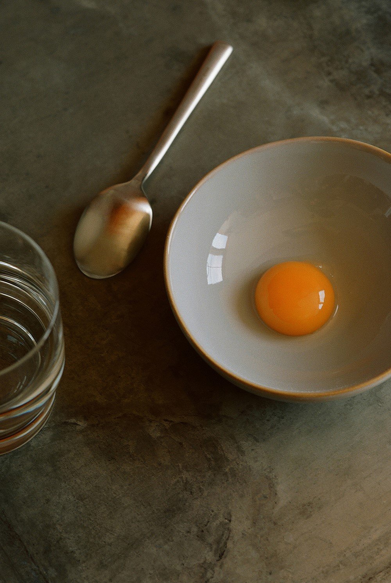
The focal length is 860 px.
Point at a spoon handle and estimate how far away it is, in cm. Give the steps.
Position in the image: (187, 104)
Edges: (141, 181), (226, 42)
Size in pixels = sqrt((226 - 141)^2 + (181 - 42)^2) = 163 px
Real size: about 8.7 cm
Distance = focal length * real size / size in pixels = 860 * 8.7 / 163 = 45.9 cm
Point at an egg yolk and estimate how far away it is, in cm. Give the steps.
Position in the image: (294, 298)
Edges: (255, 291), (333, 305)
Size in pixels = sqrt((333 - 255)^2 + (305 - 291)^2) = 79 px
Real size: about 3.8 cm
Distance = focal length * real size / size in pixels = 860 * 3.8 / 79 = 41.4 cm
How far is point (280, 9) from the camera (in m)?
0.49
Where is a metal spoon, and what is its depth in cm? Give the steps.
Position in the image: (129, 200)
Edges: (85, 273), (225, 42)
Size in pixels = sqrt((225 - 85)^2 + (273 - 42)^2) = 270 px
Real size: about 13.5 cm
Distance = focal length * real size / size in pixels = 860 * 13.5 / 270 = 43.0 cm
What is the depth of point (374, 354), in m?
0.39
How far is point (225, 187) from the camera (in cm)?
42.1
